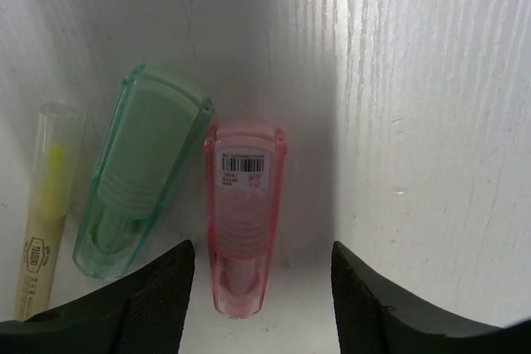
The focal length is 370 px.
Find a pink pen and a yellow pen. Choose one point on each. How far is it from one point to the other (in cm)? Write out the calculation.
Pink pen: at (245, 150), depth ≈ 11.6 cm
Yellow pen: at (62, 124), depth ≈ 11.7 cm
Difference in the image plane ≈ 5.9 cm
Depth difference = 11.7 − 11.6 = 0.1 cm
Total distance = √(difference in the image plane² + depth difference²) = √(5.9² + 0.1²) = 5.9 cm
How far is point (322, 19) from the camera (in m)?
0.108
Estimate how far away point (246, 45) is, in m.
0.111
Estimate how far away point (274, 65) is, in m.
0.114
